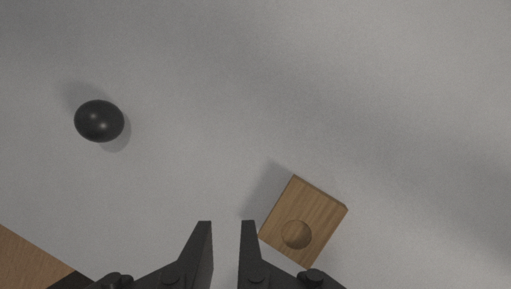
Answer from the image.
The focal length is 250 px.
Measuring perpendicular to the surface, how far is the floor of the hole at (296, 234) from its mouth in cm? Approx. 0.6 cm.
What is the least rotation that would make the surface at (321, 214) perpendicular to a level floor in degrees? Approx. 90 deg.
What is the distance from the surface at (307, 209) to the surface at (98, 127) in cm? Approx. 20.3 cm.
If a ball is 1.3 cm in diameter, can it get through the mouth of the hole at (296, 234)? Yep.
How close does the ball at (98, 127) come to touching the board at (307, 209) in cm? Approx. 16.8 cm.
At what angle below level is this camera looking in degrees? Approx. 79 deg.
